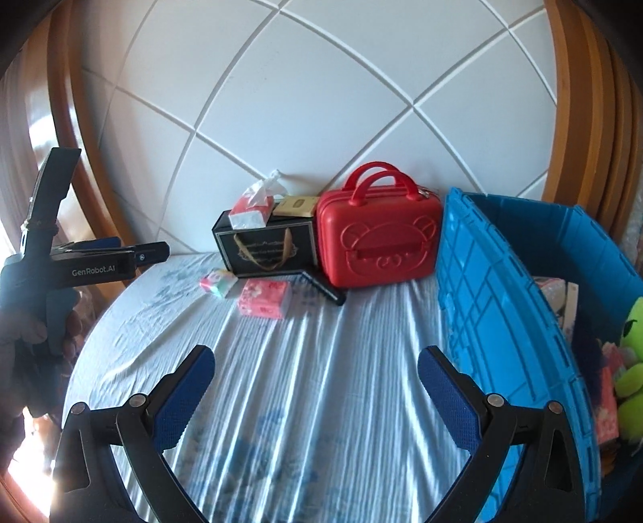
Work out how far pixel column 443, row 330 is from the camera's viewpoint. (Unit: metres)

0.515 metres

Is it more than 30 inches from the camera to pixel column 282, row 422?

Nope

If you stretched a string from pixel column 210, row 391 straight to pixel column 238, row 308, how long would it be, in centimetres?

22.0 centimetres

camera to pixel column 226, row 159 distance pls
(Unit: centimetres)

63.2 centimetres

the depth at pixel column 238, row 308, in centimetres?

59.7 centimetres

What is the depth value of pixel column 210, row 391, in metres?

0.462 metres

